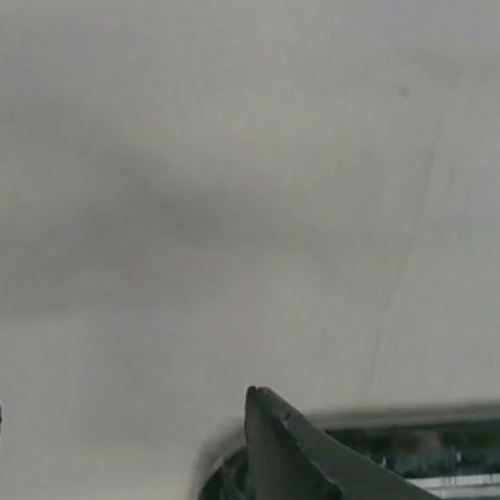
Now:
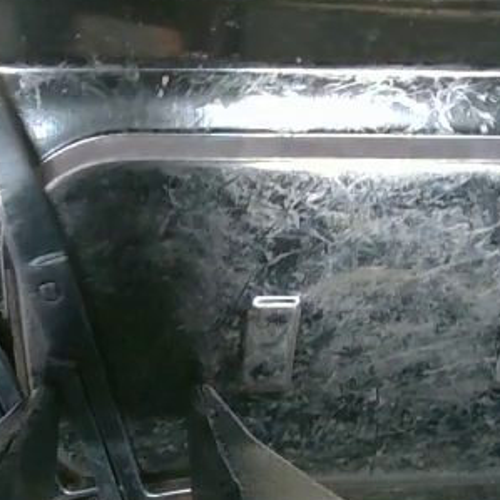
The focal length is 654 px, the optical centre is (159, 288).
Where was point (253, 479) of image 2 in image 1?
on the gripper
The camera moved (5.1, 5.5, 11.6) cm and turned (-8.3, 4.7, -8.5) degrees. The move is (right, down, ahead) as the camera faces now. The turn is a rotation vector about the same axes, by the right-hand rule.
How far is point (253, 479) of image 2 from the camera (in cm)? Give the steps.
In image 1: it moves with the camera, so can't triangulate
Depth by eye ≈ 9.2 cm
